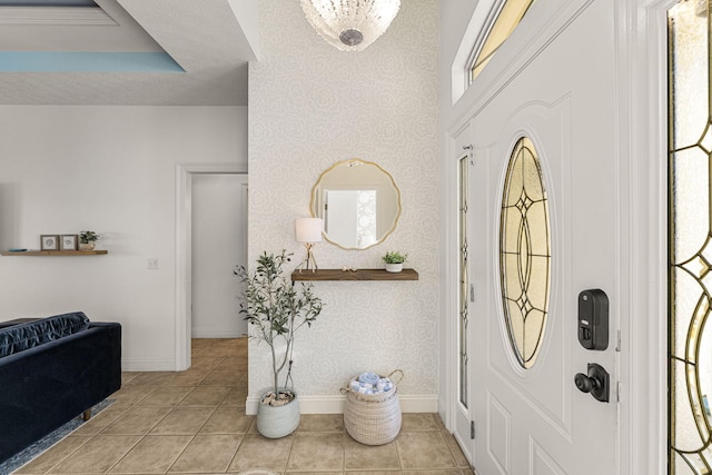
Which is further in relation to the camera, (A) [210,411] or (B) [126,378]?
(B) [126,378]

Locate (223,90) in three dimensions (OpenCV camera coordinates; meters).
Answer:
(-1.20, -1.33, 3.14)

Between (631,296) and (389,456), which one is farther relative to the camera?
(389,456)

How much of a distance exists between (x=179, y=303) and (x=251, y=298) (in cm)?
146

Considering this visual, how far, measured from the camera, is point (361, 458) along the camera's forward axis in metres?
2.06

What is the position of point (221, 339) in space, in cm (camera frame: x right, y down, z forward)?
(-178, 136, 460)

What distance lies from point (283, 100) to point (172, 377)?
108 inches

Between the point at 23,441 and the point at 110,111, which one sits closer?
the point at 23,441

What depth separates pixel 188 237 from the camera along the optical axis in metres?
3.61

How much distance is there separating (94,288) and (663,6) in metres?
4.41

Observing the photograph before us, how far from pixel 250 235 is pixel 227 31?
4.44ft

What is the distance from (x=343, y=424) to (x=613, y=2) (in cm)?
259

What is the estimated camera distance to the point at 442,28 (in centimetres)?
256

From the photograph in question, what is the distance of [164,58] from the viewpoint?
2.85 m

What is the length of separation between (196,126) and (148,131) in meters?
0.47

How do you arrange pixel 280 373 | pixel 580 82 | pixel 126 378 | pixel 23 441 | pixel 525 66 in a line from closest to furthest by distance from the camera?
1. pixel 580 82
2. pixel 525 66
3. pixel 23 441
4. pixel 280 373
5. pixel 126 378

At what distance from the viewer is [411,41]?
8.59ft

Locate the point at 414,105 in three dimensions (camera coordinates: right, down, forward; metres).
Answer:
(0.44, -1.00, 2.62)

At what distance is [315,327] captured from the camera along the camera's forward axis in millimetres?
2607

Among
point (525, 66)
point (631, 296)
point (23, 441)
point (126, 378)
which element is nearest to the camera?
point (631, 296)

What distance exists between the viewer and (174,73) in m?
2.82

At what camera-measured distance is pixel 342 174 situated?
262 centimetres

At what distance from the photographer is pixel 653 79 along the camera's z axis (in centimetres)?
81
